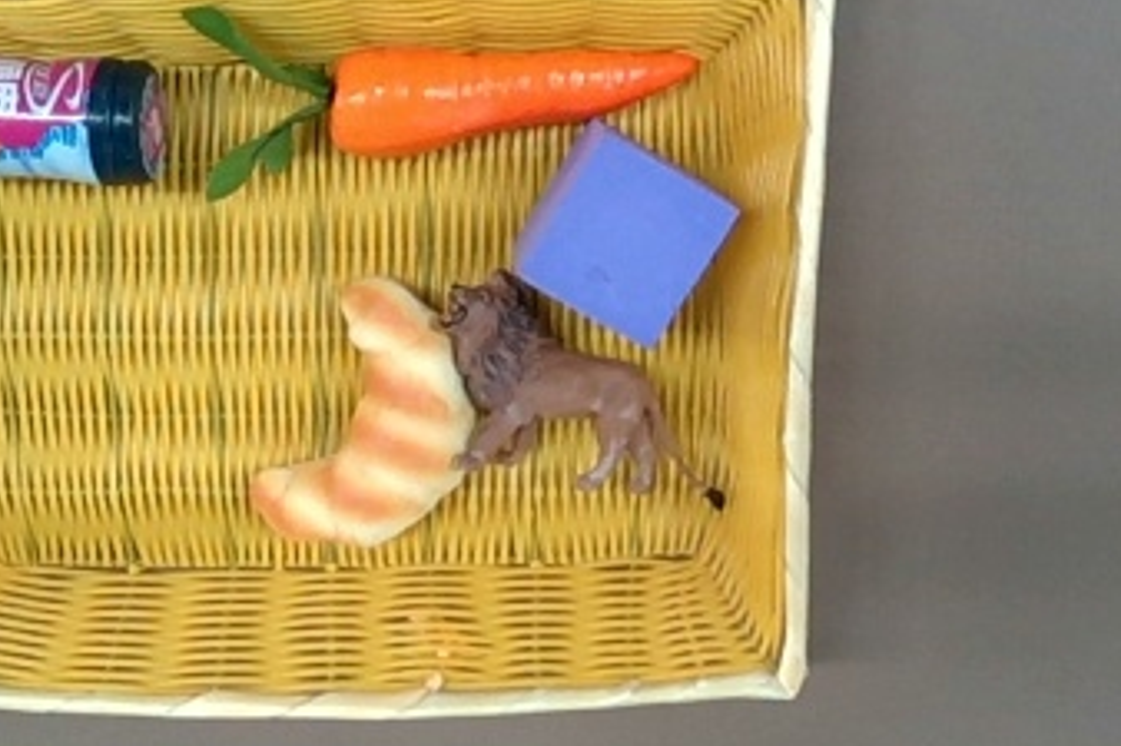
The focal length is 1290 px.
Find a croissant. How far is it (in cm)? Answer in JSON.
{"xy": [359, 495], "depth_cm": 52.2}
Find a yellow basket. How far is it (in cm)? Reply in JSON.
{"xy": [54, 373], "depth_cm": 54.5}
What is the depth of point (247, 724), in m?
0.59
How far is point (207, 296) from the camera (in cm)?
53.6
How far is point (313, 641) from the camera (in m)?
0.54
